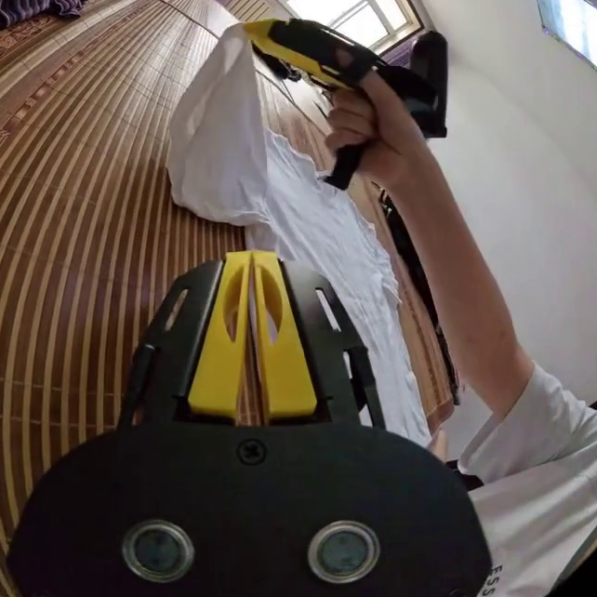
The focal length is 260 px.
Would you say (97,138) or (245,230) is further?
(245,230)

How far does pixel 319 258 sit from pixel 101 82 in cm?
83.7

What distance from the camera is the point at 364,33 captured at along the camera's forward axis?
4875 millimetres

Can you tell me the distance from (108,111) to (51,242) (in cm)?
34.1

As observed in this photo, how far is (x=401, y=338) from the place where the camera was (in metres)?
1.46

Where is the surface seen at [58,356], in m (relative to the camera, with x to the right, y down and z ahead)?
(-0.274, 0.083, 0.220)

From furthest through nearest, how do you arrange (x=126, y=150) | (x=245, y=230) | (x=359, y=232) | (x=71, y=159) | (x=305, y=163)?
(x=359, y=232)
(x=305, y=163)
(x=245, y=230)
(x=126, y=150)
(x=71, y=159)

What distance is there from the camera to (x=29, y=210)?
0.21 m

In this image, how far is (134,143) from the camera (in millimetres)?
395

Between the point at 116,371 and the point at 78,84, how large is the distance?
1.925 feet

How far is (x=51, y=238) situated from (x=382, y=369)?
1.11m

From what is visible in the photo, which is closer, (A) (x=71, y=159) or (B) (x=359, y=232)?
(A) (x=71, y=159)

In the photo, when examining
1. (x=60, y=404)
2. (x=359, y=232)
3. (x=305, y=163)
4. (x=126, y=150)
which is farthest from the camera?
(x=359, y=232)

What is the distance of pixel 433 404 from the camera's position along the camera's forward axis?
163.3cm

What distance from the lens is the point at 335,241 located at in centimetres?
110.2

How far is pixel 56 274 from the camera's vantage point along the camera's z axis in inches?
9.31

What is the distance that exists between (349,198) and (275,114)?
0.67 m

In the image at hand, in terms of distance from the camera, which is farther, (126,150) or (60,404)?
(126,150)

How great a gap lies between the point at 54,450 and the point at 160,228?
1.256 feet

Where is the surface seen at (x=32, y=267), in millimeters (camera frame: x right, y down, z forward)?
(-323, -24, 209)

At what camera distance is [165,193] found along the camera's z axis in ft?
1.43

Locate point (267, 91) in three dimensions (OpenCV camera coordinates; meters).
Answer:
(-0.135, -1.180, 1.190)

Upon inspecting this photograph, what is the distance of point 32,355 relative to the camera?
0.19 meters
